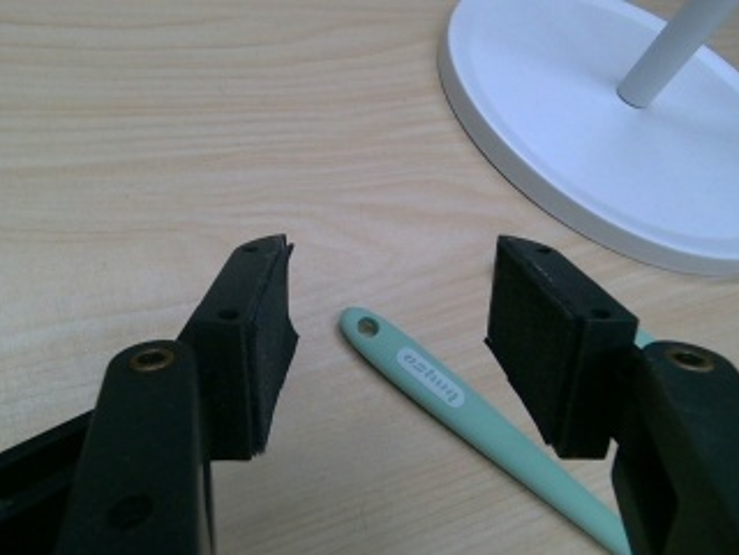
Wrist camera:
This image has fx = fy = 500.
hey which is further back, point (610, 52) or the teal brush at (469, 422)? point (610, 52)
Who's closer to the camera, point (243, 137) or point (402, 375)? point (402, 375)
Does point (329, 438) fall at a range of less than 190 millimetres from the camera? yes
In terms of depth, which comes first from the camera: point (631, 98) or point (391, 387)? point (391, 387)
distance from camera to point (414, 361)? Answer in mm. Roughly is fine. approximately 153 millimetres
